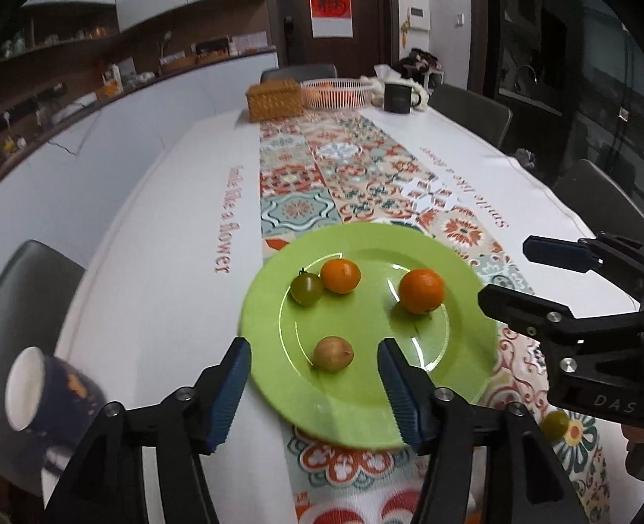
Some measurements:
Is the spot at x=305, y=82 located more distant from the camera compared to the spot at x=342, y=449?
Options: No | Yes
Yes
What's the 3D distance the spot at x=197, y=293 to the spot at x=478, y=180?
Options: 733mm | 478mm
478mm
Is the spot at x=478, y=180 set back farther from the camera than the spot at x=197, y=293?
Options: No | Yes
Yes
